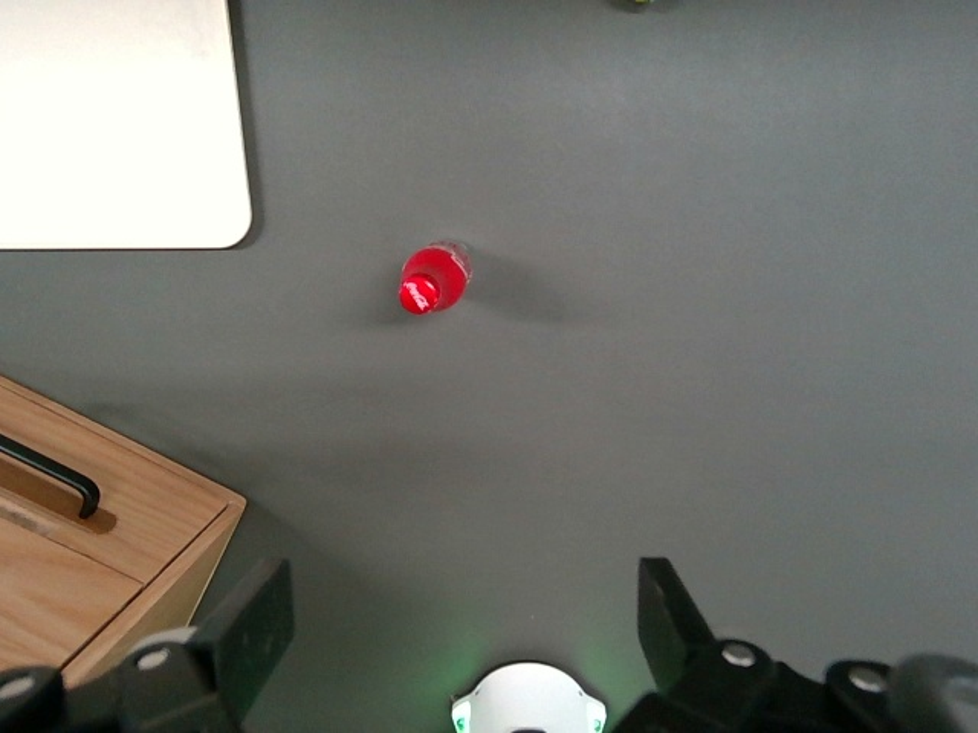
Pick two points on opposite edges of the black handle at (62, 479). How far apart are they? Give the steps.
Actual size ≈ 10.3 cm
Edge pixels: (11, 438), (97, 507)
Size in the image = √((97 − 11)² + (507 − 438)²) = 110 px
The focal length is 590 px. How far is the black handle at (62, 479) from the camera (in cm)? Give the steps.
Distance = focal length × actual size / size in the image = 590 × 10.3 / 110 = 55.2 cm
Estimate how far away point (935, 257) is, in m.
0.58
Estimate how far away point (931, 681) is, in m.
0.09
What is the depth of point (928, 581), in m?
0.68
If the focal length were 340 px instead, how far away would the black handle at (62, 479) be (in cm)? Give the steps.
Distance = focal length × actual size / size in the image = 340 × 10.3 / 110 = 31.8 cm
